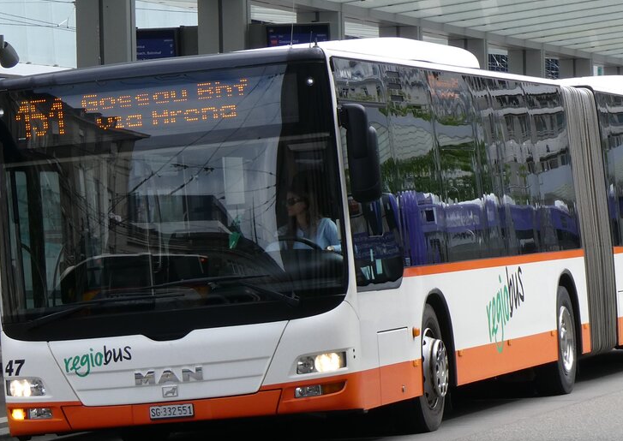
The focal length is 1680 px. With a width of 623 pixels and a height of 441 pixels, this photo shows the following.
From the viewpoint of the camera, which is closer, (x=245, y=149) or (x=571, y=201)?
(x=245, y=149)

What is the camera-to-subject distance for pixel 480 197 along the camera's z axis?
44.4ft

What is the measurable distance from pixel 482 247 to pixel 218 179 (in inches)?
129

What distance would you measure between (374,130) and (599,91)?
6.88 m

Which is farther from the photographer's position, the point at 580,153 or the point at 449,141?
the point at 580,153

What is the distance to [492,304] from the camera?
1346cm

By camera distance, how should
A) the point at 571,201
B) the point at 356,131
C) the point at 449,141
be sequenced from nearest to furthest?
the point at 356,131 → the point at 449,141 → the point at 571,201

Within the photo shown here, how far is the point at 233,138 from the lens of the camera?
35.7ft

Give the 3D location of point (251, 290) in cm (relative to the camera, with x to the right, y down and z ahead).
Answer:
(-38, 45, 1069)

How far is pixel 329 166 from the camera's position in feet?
35.5

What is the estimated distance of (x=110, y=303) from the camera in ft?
35.7

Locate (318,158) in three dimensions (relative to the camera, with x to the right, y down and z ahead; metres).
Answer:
(0.04, -0.40, 10.83)

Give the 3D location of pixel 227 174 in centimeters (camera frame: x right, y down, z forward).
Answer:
(-54, -30, 1083)

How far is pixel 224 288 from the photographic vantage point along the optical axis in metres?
10.7

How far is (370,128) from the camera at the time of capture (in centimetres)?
1068

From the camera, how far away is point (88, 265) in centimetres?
1100

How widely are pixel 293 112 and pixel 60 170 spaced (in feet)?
5.39

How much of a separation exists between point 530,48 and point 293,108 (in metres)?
20.9

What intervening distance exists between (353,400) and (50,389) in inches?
78.8

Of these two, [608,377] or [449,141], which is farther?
[608,377]

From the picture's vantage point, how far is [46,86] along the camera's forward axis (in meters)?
11.3

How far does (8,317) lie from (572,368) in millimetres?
6222

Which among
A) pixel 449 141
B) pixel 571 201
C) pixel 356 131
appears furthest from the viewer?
pixel 571 201
